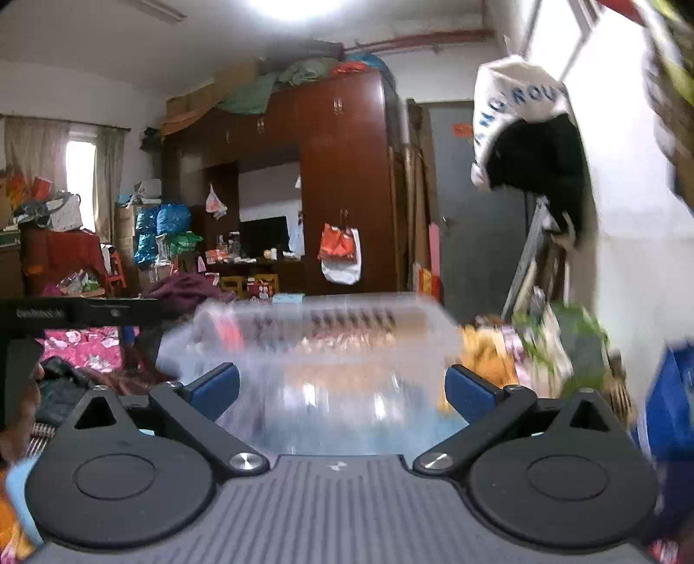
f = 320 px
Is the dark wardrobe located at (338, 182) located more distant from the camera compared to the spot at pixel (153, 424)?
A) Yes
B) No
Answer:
A)
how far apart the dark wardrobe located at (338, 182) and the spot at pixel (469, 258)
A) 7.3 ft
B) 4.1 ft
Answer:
B)
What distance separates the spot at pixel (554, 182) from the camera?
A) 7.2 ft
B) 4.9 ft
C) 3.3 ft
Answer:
C)
